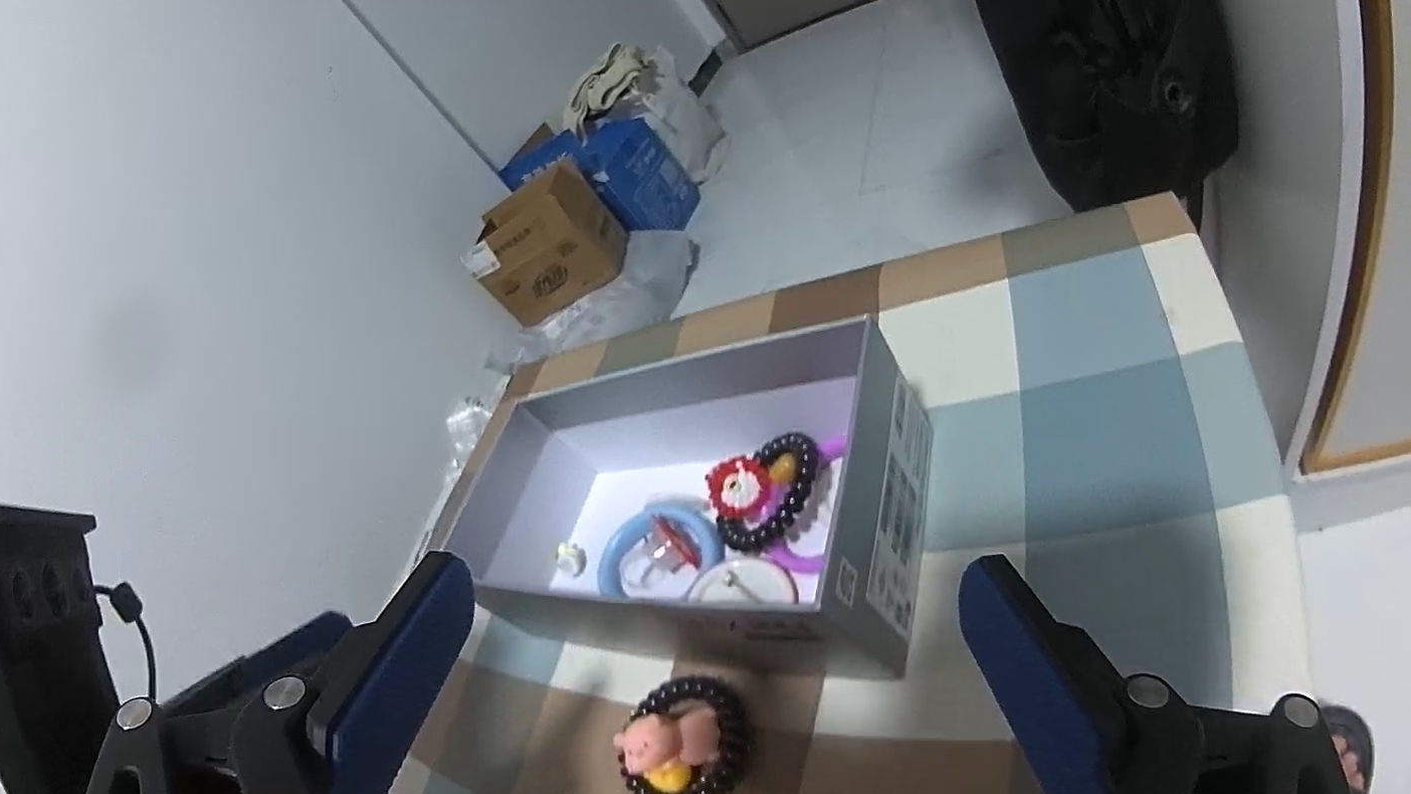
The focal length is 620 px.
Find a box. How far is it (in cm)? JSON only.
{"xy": [549, 241], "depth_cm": 113.2}
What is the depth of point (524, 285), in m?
1.191
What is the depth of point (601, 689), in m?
0.225
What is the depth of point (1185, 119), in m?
0.265
